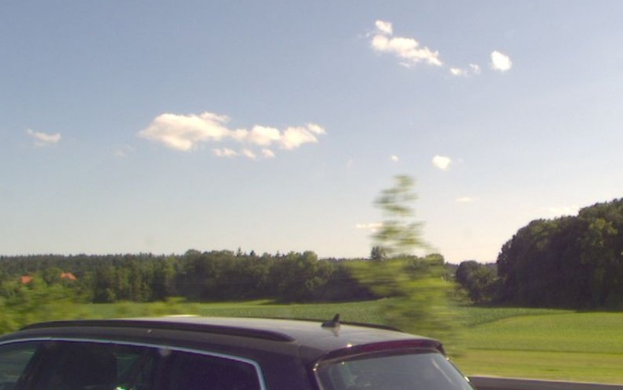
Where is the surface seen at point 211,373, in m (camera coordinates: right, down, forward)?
(-0.42, 0.72, 3.26)

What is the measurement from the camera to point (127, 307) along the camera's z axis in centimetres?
1868

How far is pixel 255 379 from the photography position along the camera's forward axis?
3.08 meters

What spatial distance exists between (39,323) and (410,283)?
33.0 ft

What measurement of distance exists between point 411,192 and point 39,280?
10723 mm

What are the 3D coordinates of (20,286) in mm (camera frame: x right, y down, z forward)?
(-7111, 2199, 19905)

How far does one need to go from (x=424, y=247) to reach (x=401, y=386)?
11.7 m

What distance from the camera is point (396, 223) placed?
14.1 metres

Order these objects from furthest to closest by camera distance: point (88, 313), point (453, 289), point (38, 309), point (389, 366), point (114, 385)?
1. point (38, 309)
2. point (88, 313)
3. point (453, 289)
4. point (114, 385)
5. point (389, 366)

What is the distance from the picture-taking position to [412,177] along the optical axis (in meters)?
13.9

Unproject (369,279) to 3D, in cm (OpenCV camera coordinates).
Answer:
(101, 142, 1349)

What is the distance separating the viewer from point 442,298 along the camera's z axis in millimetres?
13235

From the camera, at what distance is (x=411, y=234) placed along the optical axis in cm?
1382

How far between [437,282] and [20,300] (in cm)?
1153

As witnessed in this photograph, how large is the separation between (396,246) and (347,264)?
99 centimetres

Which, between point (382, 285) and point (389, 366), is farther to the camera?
point (382, 285)

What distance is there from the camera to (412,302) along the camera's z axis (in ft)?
43.5

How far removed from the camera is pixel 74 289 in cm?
2052

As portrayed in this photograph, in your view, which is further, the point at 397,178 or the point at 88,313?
the point at 88,313

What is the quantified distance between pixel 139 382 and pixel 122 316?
15667mm

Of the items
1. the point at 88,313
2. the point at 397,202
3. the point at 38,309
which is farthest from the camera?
the point at 38,309

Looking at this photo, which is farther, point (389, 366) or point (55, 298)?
point (55, 298)

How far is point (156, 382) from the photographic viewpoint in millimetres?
3533
